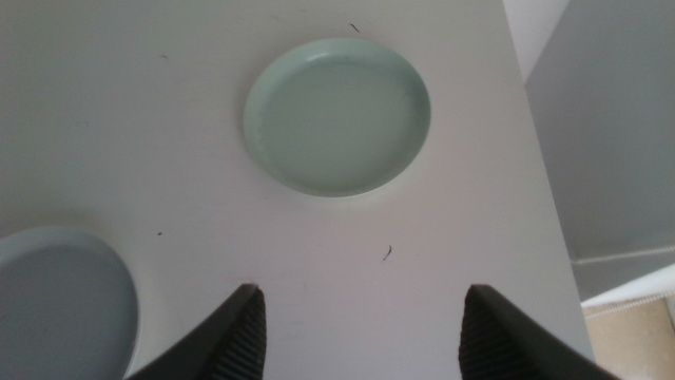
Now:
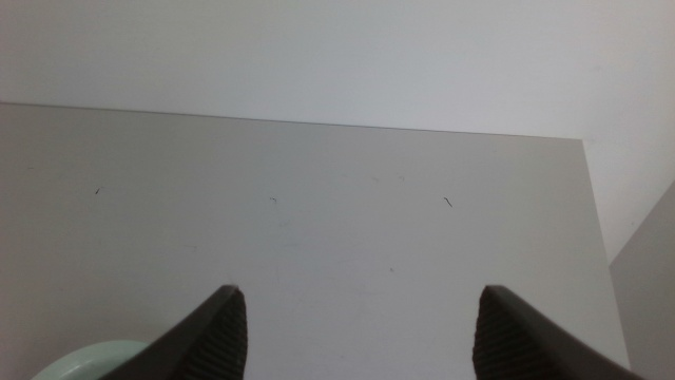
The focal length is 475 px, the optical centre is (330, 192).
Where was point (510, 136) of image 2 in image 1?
out of view
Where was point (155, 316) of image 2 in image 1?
[51, 199]
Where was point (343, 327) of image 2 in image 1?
[252, 169]
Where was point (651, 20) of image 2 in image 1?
out of view
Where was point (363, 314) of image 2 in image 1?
[270, 152]
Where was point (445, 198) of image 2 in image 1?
[338, 22]
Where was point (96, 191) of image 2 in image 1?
out of view
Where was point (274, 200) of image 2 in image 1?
[154, 56]
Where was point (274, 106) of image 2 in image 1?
out of view
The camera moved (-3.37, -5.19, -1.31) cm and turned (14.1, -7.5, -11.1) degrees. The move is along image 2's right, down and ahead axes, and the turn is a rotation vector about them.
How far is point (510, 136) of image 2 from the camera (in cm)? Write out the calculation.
In image 1: out of view, so can't triangulate
Depth by eye ≈ 63.0 cm
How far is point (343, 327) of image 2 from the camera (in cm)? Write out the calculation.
In image 1: (252, 169)
Lens distortion: small
Corrected for the turn = (252, 169) rotated by (-14.1, 7.5, 11.1) degrees = (309, 277)
Parallax in y = 277 - 327 = -50 px
Pixels from centre = 277 - 192 = 85 px
Depth = (focal length · move down - pixels from centre · move ahead) / parallax = (475 · (-5.19) - 85 · (-1.31)) / (-50) = (-2465.25 - (-111.35)) / (-50) = -2353.9 / (-50) = 47.1 cm
